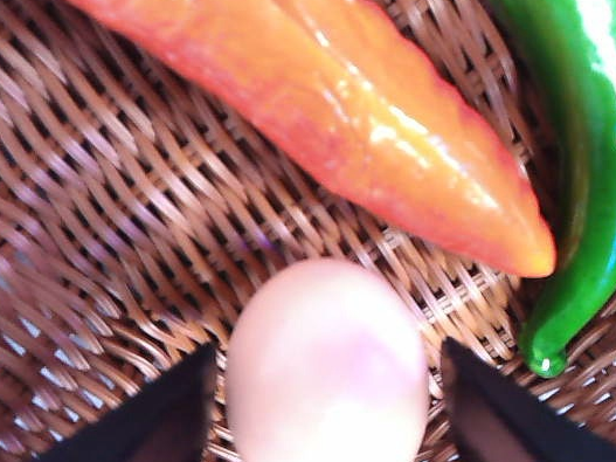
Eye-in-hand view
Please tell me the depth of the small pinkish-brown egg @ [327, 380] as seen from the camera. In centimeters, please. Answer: 10.0 cm
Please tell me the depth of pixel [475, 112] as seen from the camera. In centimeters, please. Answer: 10.5 cm
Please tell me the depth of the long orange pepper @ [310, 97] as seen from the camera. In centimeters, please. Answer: 9.0 cm
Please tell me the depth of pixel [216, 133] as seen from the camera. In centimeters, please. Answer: 12.1 cm
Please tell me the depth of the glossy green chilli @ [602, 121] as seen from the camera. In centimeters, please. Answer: 9.7 cm
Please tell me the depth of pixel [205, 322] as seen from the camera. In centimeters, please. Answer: 13.9 cm
